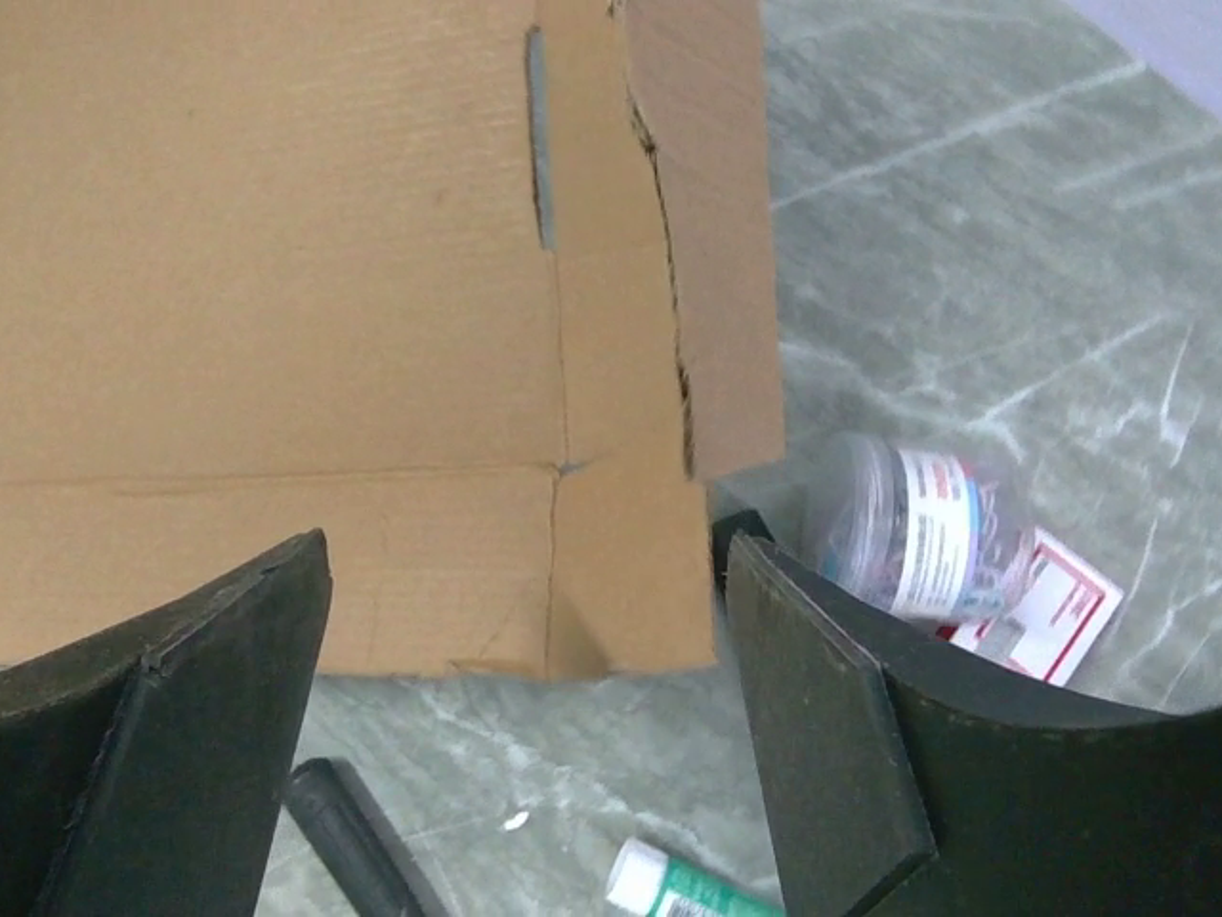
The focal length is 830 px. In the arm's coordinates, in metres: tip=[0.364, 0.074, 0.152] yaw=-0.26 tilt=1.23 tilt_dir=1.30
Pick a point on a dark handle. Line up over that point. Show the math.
Dark handle: pixel (329, 816)
Where the gripper would land: (534, 625)
Gap right in the picture ≈ -0.063 m
Gap up in the picture ≈ -0.050 m
Picture right, in the arm's axes = (cos(yaw), sin(yaw)) = (cos(-0.26), sin(-0.26)) = (0.966, -0.257)
Picture up, in the arm's axes = (-sin(yaw), cos(yaw)) = (0.257, 0.966)
Move = gap right × picture right + gap up × picture up = -0.063 × (0.966, -0.257) + (-0.050) × (0.257, 0.966) = (-0.074, -0.032) m
New position = tip + move = (0.364, 0.074) + (-0.074, -0.032) = (0.290, 0.042) m
Distance to move = √((-0.074)² + (-0.032)²) = 0.081 m
Lined up before the move (within 0.02 m)? 0.081 ≥ 0.02, so no
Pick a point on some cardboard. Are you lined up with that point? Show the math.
Cardboard: pixel (216, 276)
Where the gripper would land: (534, 625)
Gap right in the picture ≈ -0.103 m
Gap up in the picture ≈ 0.111 m
Picture right, in the arm's axes = (cos(yaw), sin(yaw)) = (cos(-0.26), sin(-0.26)) = (0.966, -0.257)
Picture up, in the arm's axes = (-sin(yaw), cos(yaw)) = (0.257, 0.966)
Move = gap right × picture right + gap up × picture up = -0.103 × (0.966, -0.257) + 0.111 × (0.257, 0.966) = (-0.071, 0.134) m
New position = tip + move = (0.364, 0.074) + (-0.071, 0.134) = (0.293, 0.208) m
Distance to move = √((-0.071)² + 0.134²) = 0.152 m
Lined up (within 0.02 m)? 0.152 ≥ 0.02, so no
